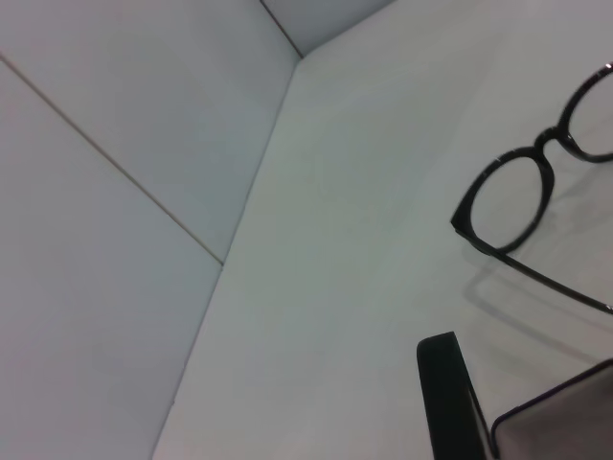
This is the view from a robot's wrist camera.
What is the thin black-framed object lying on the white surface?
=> It is a pair of glasses.
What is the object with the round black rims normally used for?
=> It is worn over the eyes, usually to help someone see more clearly.
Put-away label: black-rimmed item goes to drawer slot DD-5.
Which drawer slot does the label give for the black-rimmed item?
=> The label gives drawer slot DD-5.
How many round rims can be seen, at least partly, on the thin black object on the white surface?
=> Two rims.
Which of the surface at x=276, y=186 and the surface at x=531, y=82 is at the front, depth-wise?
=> surface at x=531, y=82
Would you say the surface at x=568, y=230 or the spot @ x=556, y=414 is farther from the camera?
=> surface at x=568, y=230
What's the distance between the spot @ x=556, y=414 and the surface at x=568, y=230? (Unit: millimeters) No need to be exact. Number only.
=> 116
